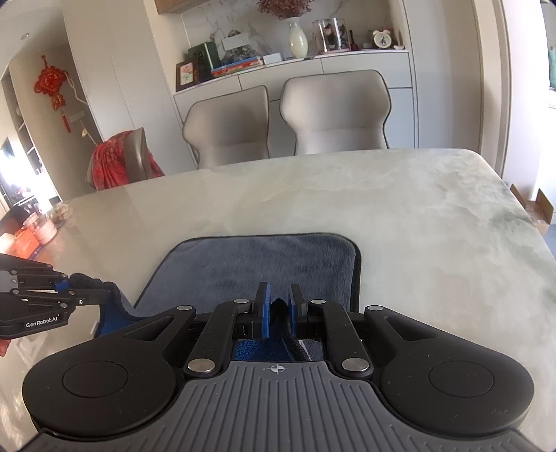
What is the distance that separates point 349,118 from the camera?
3.251 feet

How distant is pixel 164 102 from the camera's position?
1.300m

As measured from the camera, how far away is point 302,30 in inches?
42.40

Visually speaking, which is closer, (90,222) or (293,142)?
(90,222)

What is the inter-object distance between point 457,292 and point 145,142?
49.75 inches

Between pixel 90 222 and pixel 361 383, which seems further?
pixel 90 222

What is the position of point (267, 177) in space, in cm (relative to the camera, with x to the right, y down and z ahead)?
(-2.4, -10.8, 53.3)

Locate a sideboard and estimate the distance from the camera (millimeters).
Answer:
[312, 66], 1045 millimeters

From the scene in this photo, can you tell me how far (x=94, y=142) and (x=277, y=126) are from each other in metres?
1.512

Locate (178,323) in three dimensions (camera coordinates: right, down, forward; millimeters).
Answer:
(-34, 32, 79)

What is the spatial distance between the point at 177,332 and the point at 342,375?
0.166ft

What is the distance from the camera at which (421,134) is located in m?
1.115

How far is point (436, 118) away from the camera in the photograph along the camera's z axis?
1035 mm

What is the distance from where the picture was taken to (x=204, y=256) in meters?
0.364

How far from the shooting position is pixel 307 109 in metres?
1.006

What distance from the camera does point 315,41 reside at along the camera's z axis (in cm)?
113.9

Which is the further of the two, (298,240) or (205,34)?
(205,34)

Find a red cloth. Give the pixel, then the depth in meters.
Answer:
(117, 160), 1.108 meters

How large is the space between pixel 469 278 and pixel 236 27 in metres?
1.727
